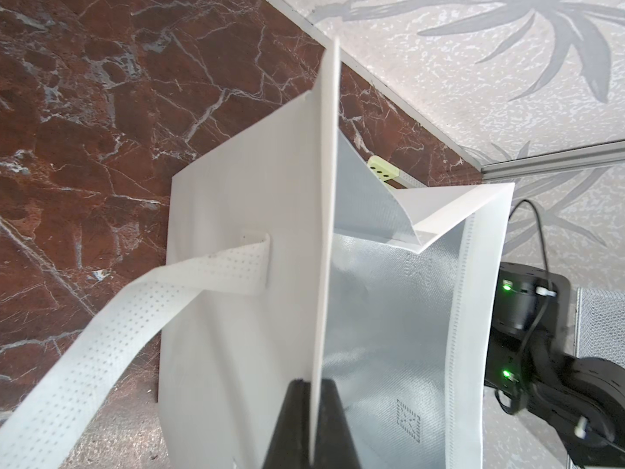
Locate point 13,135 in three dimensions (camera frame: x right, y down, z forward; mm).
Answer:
(-255, -79, 246)

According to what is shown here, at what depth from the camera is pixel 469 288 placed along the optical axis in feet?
0.634

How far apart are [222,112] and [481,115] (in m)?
0.528

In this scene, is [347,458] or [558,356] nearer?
[347,458]

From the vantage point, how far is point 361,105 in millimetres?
490

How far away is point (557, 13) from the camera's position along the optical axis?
1.239 ft

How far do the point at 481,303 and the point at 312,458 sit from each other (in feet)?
0.548

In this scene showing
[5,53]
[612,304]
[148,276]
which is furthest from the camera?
[612,304]

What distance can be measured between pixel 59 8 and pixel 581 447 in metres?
0.587

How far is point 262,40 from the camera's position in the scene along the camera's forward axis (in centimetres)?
38.3

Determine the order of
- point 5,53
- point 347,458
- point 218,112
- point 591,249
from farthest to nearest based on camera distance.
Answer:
1. point 591,249
2. point 218,112
3. point 5,53
4. point 347,458

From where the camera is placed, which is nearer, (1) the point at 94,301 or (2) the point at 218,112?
(1) the point at 94,301

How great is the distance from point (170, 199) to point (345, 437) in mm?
307

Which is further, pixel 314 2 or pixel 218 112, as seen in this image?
pixel 314 2

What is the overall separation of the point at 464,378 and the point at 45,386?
22.3 cm

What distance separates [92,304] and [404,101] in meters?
0.588

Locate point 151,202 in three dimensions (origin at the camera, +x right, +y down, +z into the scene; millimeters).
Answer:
(-171, -32, 308)

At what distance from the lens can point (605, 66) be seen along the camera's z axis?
1.433 ft

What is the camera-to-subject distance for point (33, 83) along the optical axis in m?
0.253

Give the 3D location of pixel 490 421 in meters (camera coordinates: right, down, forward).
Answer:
(0.415, 0.409, 0.686)

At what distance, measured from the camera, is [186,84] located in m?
0.327

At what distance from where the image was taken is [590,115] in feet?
1.773

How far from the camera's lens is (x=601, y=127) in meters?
0.565
